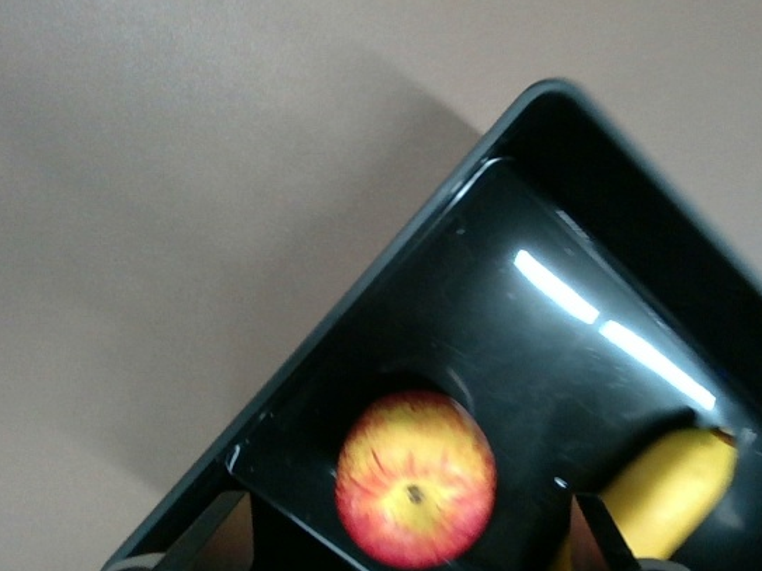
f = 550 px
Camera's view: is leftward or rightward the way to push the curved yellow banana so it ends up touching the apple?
leftward
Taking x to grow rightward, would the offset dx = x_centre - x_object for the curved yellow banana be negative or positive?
negative
